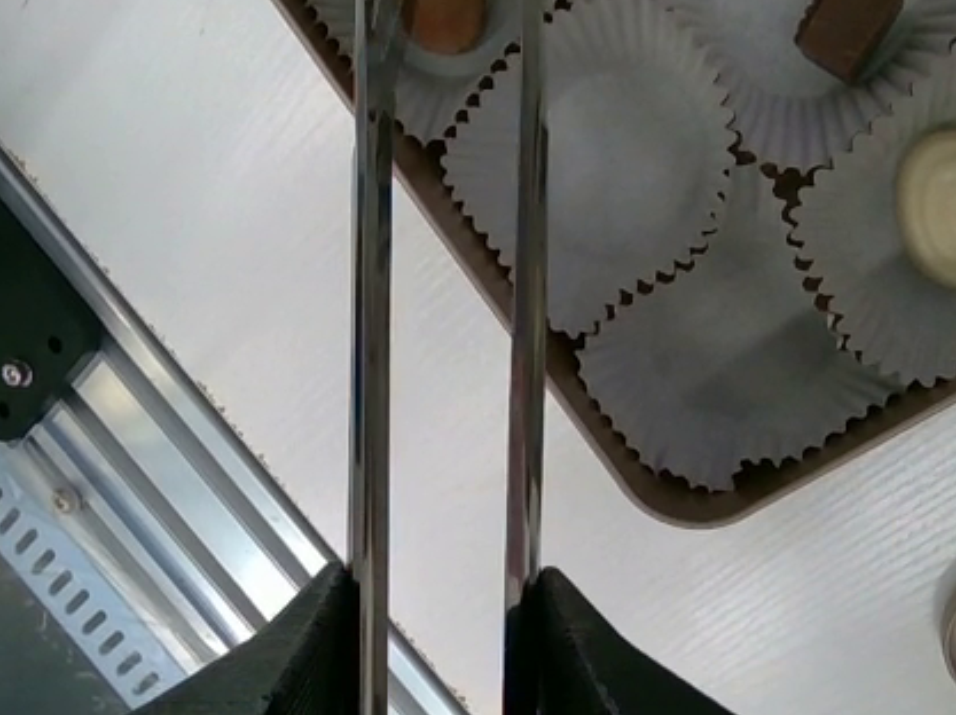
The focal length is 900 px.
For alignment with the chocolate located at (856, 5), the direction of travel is right.
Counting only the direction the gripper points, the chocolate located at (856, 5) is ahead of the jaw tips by 12.3 cm.
